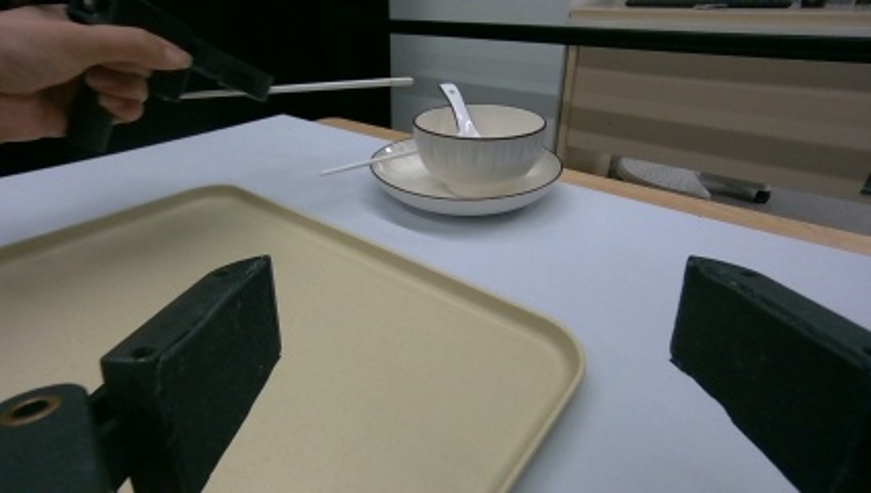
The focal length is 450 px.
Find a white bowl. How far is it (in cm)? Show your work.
Position in the image: (479, 165)
Endpoints: (420, 150), (541, 150)
Apparent size = 541 - 420 = 121 px
Real size ≈ 10.0 cm
Depth = focal length * real size / apparent size = 450 * 10.0 / 121 = 37.2 cm
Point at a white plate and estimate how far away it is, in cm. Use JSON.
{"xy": [434, 198], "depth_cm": 35.2}
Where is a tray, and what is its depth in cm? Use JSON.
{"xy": [422, 385], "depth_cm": 21.9}
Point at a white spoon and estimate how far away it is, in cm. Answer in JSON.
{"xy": [452, 93], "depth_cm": 43.1}
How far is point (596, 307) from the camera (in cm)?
27.5
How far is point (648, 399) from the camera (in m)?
0.212
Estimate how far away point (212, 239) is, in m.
0.347
